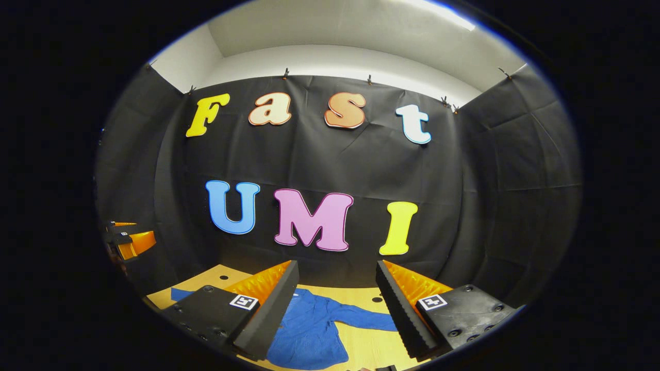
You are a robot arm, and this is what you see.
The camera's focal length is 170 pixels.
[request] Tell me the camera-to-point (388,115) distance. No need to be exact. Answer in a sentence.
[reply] In this image, the depth of point (388,115) is roughly 75 centimeters.
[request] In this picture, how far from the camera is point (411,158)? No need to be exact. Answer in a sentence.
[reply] The depth of point (411,158) is 74 centimeters.
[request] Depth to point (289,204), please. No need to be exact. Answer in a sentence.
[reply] Point (289,204) is at a depth of 74 centimeters.
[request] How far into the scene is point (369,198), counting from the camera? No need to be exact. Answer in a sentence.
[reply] Point (369,198) appears at a camera distance of 74 centimeters.
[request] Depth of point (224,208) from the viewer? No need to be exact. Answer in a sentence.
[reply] The camera sees point (224,208) at a depth of 74 centimeters.
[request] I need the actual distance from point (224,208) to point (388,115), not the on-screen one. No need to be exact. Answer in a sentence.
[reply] The 3D distance between point (224,208) and point (388,115) comes to 103 centimeters.
